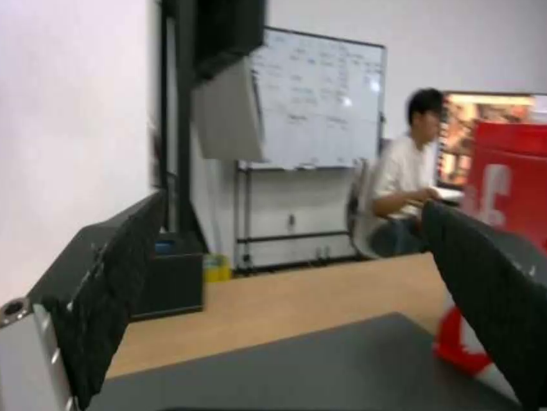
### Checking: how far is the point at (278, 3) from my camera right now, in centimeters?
298.6 cm

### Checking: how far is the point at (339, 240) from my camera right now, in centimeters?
363.0 cm

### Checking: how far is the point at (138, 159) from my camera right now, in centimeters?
64.6 cm

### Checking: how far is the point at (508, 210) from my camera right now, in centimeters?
34.6 cm

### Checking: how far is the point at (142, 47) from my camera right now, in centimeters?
62.1 cm

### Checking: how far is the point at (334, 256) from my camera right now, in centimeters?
362.5 cm

